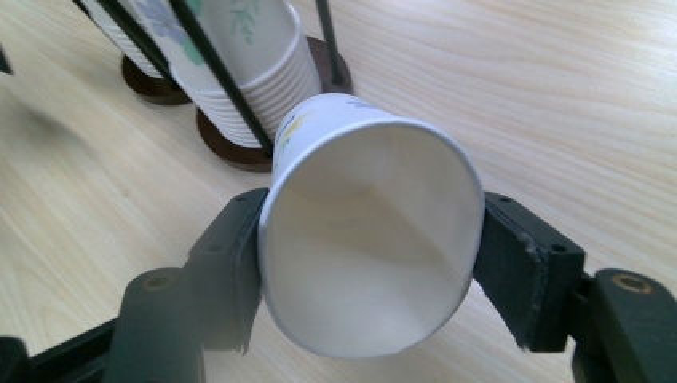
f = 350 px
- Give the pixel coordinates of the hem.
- I can't find the hem in this picture.
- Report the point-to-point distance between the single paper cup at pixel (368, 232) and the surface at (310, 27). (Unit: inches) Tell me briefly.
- Straight line: 7.6in.
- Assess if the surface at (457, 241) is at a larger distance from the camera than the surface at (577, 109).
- No
